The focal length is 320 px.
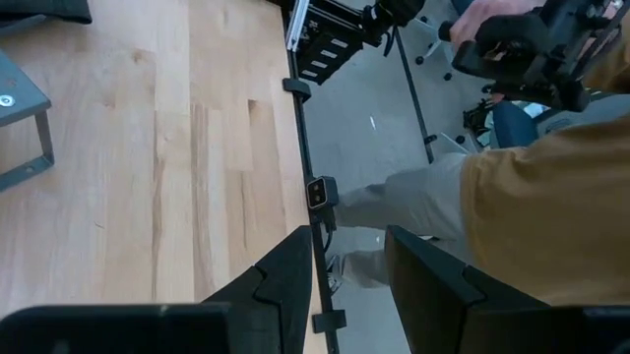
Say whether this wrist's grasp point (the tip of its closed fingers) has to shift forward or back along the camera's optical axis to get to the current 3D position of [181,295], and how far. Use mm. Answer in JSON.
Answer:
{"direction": "forward", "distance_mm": 269}

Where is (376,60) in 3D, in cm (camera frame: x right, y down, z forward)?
(47.9, -97.7, 259.2)

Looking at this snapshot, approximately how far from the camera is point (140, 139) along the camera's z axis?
1.355 feet

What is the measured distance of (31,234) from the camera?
319 mm

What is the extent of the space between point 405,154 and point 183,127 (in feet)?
6.768

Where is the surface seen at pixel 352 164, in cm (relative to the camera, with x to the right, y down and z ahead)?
(21.7, -9.6, 197.0)

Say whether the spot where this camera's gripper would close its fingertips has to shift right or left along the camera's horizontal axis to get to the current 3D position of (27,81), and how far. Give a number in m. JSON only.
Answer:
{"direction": "left", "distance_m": 0.235}

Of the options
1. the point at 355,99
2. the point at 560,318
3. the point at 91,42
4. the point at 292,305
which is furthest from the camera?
the point at 355,99

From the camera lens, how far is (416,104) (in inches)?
105.10

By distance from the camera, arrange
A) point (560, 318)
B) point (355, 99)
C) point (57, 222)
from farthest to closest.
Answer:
point (355, 99) > point (57, 222) > point (560, 318)

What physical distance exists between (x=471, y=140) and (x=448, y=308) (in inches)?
130.31

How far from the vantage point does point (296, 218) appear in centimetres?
50.8

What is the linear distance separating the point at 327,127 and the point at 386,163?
0.501m

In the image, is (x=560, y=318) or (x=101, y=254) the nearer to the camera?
(x=560, y=318)

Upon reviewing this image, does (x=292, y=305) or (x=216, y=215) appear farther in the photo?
(x=216, y=215)

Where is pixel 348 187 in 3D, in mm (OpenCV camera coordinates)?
(184, 42, 1883)

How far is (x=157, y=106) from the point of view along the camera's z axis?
44.1 cm

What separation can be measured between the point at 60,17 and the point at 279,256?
0.453 metres

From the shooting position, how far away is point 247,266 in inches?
17.17

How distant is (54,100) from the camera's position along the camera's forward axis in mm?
373

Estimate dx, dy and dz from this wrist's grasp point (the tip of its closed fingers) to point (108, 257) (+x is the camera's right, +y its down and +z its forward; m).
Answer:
(-0.242, 0.066, 0.240)

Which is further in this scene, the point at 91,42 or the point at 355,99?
the point at 355,99

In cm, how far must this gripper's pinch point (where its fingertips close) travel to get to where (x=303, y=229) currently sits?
1.8

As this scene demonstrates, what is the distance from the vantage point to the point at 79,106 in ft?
1.265

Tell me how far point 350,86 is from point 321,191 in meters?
1.908

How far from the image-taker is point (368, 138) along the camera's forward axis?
2158 mm

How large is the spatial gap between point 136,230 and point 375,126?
202.9 centimetres
